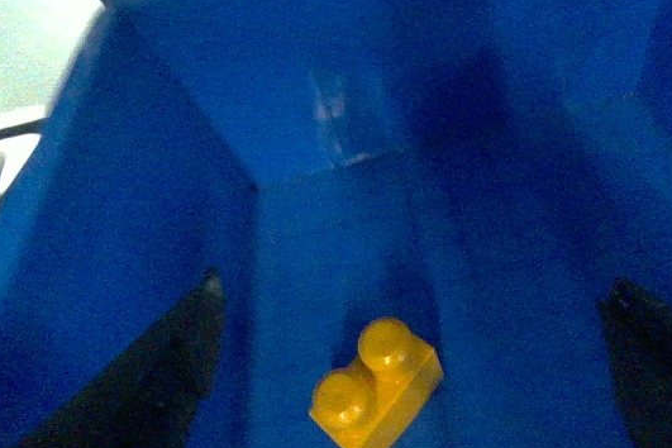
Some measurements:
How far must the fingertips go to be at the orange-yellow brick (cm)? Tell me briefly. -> Straight-line range from the fingertips to the orange-yellow brick: 16.1 cm.
